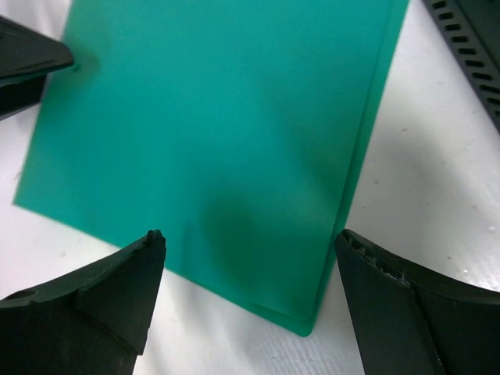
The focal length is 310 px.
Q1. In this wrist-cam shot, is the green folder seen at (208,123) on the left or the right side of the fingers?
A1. left

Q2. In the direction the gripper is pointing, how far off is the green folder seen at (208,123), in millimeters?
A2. 69

